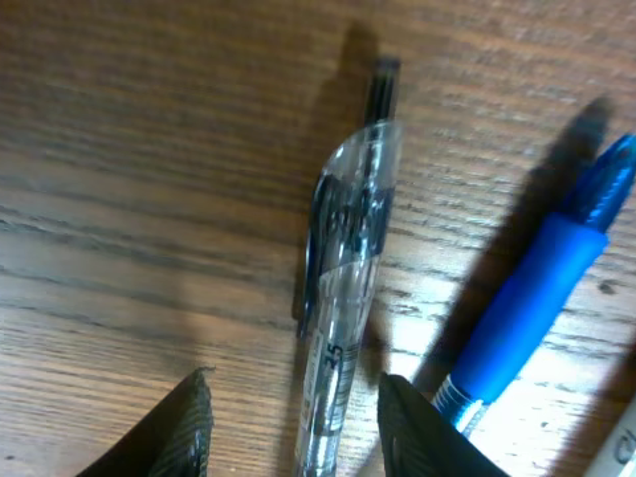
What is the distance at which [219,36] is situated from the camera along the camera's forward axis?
0.075m

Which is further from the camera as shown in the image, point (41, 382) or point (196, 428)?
point (41, 382)

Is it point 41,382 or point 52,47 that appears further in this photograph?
point 41,382

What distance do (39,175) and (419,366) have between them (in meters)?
0.092

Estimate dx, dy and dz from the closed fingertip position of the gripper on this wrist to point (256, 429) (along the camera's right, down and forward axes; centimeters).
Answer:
(-1.1, 1.4, 1.3)

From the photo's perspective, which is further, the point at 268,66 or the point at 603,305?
the point at 603,305

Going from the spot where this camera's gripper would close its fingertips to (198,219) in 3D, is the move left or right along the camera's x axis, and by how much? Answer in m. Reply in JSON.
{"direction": "left", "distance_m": 0.020}

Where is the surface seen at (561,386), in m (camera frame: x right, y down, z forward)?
(0.058, 0.035, 0.106)

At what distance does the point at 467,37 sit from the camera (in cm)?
7.6

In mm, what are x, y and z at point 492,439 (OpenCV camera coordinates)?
(44, 51, 111)

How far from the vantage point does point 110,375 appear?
0.101 metres

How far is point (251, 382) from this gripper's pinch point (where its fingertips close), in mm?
14

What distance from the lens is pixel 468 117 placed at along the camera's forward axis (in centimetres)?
8.1

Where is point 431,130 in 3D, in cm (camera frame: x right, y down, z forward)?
(2.1, -2.0, 8.2)

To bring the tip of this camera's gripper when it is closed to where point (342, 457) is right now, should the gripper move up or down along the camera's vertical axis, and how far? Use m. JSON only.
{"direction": "down", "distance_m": 0.023}

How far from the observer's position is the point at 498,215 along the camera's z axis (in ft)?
0.291

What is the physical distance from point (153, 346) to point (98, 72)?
0.060 metres

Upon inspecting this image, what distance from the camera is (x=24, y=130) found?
79mm

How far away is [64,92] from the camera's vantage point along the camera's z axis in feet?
0.253

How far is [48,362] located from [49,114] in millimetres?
58

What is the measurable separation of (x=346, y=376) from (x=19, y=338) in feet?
0.249

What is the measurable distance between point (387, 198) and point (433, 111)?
0.063ft

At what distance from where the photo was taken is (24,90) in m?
0.077

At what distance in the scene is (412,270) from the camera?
0.304 ft
